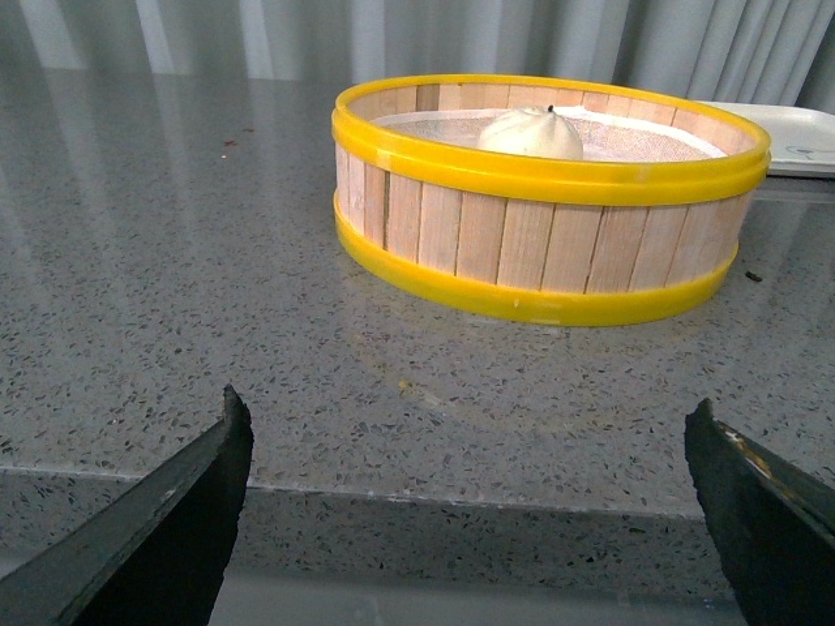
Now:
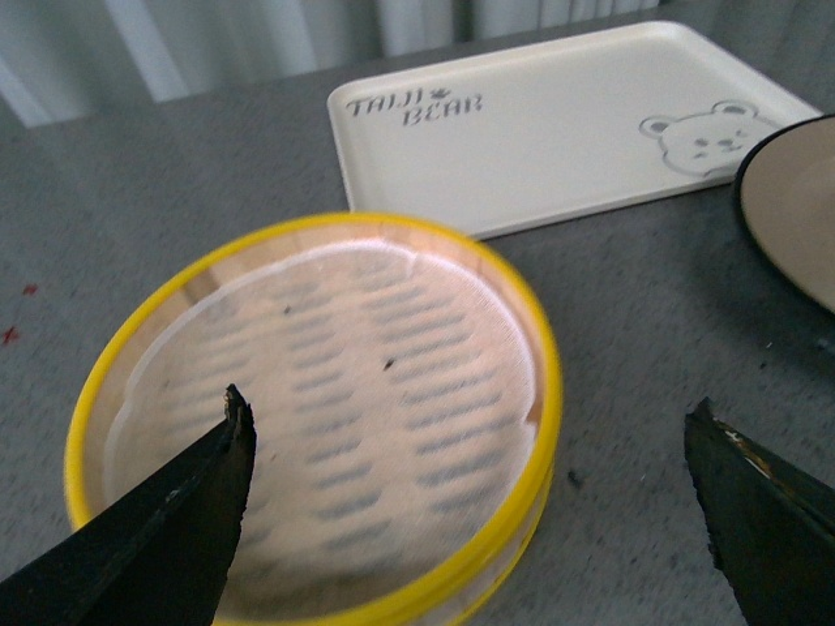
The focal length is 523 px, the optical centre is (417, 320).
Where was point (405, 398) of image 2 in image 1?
hidden
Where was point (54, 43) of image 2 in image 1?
[297, 26]
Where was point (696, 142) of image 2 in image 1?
out of view
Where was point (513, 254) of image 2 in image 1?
hidden
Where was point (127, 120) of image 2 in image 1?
[328, 92]
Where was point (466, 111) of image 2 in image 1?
hidden
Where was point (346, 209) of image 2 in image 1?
hidden
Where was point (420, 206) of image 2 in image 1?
hidden
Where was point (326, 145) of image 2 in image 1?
hidden
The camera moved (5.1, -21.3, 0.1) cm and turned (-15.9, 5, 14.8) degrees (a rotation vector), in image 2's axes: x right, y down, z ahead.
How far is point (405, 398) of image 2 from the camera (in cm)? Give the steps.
Match in image 1: hidden, so can't triangulate
Depth ≈ 26.3 cm
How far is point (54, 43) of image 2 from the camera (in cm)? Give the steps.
Match in image 1: (297, 26)
Lens distortion: small
Corrected for the turn = (297, 26) rotated by (15.9, -5, -14.8) degrees = (101, -158)
Parallax in y = -158 - 43 = -201 px
Pixels from centre = -158 - 320 = -478 px
Depth = (focal length * move down - pixels from centre * move ahead) / parallax = (523 * (-21.3) - (-478) * 0.1) / (-201) = (-11139.9 - (-47.8)) / (-201) = -11092.1 / (-201) = 55.2 cm
